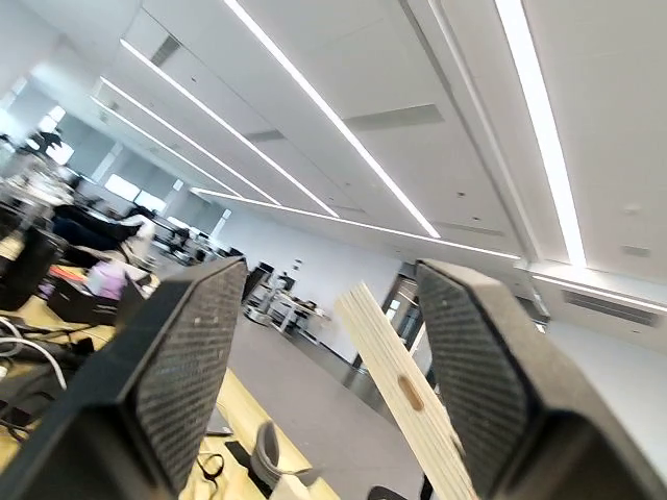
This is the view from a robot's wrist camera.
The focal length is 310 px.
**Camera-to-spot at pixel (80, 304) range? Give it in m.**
0.929

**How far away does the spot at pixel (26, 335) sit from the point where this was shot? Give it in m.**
0.696

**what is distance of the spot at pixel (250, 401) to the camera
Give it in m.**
0.999

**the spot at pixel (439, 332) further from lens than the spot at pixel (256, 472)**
No

